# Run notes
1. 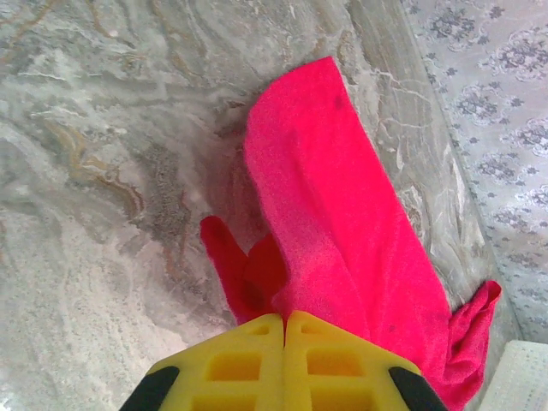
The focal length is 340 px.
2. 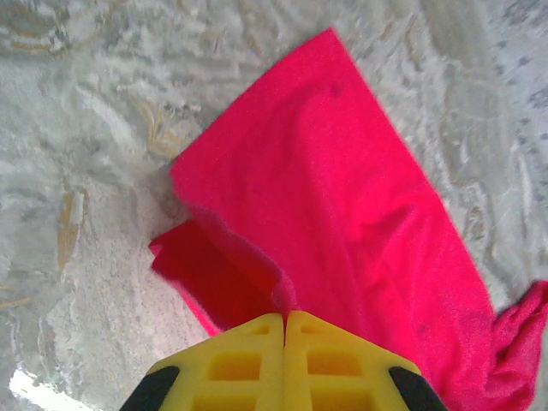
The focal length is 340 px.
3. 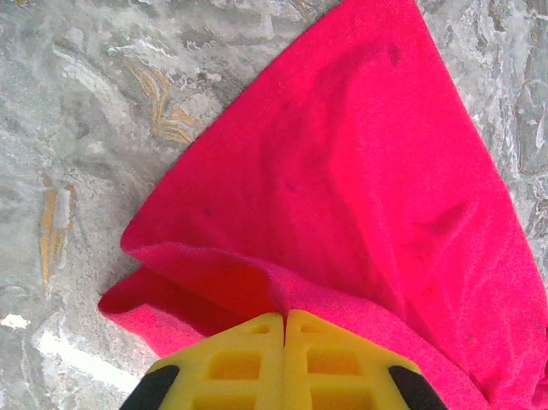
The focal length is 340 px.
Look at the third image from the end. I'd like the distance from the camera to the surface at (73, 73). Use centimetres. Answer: Approx. 21.0 centimeters.
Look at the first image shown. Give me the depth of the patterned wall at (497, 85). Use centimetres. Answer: Approx. 40.9 centimeters.
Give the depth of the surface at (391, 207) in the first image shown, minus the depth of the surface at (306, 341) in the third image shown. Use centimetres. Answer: 32.9 centimeters.
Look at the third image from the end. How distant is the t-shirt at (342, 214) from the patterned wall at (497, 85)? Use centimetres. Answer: Approx. 26.1 centimeters.
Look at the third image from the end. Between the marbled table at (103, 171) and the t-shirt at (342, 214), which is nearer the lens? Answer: The marbled table.
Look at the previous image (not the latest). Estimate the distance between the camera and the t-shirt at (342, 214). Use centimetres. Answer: Approx. 30.5 centimeters.
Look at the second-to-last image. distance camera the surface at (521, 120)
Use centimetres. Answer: Approx. 44.6 centimeters.
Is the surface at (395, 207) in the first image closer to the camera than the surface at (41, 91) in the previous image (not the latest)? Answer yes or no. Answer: No.
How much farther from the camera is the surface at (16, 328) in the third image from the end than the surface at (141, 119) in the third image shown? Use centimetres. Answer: 4.2 centimeters.
